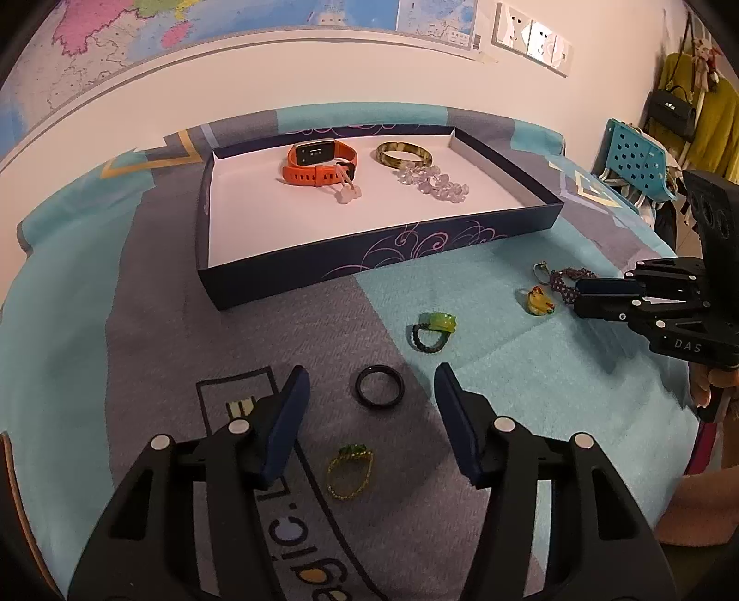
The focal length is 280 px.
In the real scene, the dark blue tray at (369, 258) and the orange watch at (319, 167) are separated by 10.8 cm, point to point.
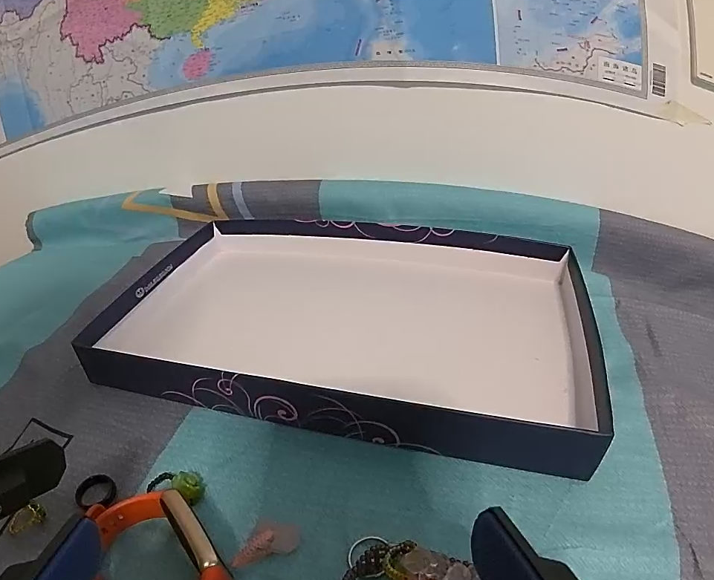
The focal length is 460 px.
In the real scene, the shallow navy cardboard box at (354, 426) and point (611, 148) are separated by 33.0 cm, point to point.
